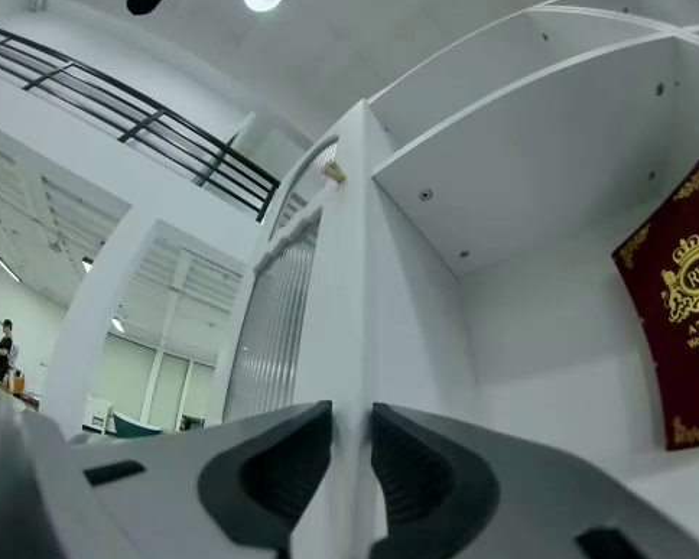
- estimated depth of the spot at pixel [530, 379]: 22.3 cm
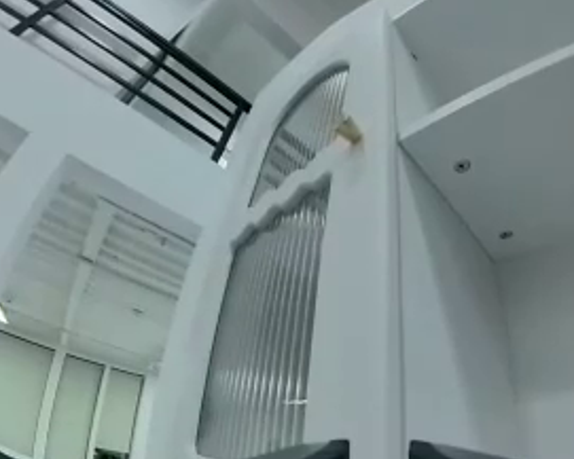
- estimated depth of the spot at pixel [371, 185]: 24.1 cm
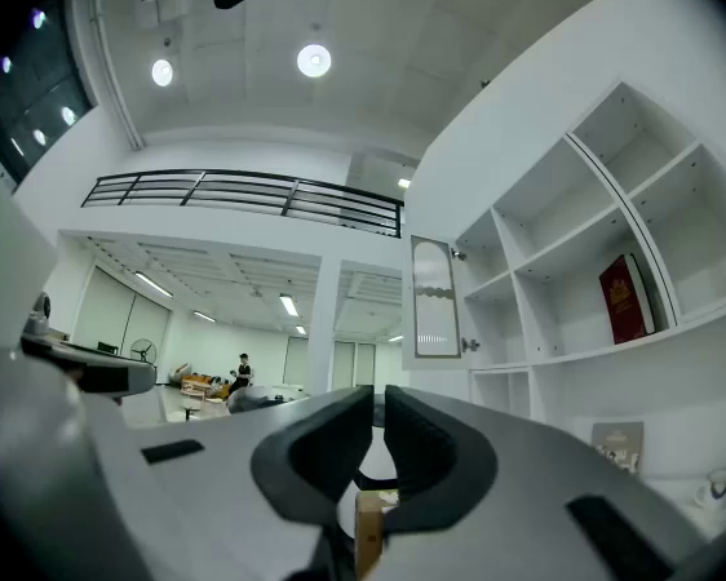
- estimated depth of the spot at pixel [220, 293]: 395.6 cm
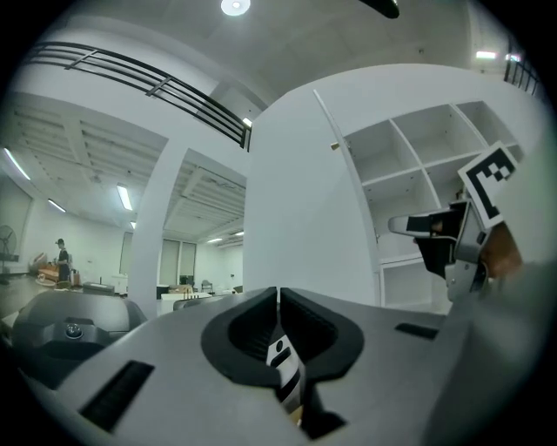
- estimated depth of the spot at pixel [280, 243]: 103.2 cm
